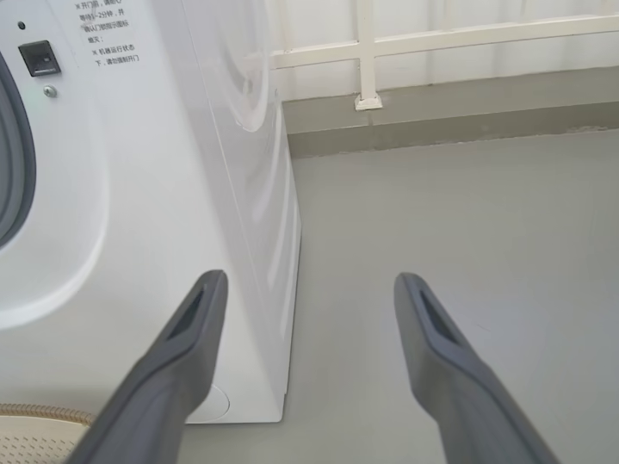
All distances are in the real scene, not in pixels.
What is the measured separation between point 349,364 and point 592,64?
1.104 meters

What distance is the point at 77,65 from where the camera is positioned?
0.257 metres

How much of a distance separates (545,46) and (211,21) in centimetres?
110.2

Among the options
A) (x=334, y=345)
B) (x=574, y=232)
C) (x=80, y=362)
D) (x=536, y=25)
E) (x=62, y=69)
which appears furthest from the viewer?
(x=536, y=25)

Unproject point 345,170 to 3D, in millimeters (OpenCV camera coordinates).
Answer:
(85, -145, 1004)

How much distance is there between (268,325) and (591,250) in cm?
56.3

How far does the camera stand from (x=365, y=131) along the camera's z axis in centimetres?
101.8

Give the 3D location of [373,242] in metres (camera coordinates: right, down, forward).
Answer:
(0.116, 0.019, 0.782)

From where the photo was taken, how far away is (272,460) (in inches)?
19.63

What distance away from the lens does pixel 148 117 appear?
0.274m

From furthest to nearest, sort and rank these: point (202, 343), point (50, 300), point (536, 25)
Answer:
point (536, 25), point (50, 300), point (202, 343)

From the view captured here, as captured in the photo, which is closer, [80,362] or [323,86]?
[80,362]

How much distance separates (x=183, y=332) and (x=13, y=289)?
423 millimetres

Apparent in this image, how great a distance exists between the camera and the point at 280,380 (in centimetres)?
51.4

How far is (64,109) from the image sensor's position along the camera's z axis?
289 millimetres

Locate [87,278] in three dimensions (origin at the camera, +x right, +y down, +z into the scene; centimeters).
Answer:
(-19.7, 4.1, 36.9)

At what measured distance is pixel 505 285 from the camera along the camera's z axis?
66.6 centimetres

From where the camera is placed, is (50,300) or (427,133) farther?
(427,133)

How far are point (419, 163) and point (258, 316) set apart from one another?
680mm

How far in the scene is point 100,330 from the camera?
41.3 cm

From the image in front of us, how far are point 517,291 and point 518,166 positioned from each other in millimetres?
383

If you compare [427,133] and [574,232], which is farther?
[427,133]

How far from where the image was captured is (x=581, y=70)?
1140 millimetres
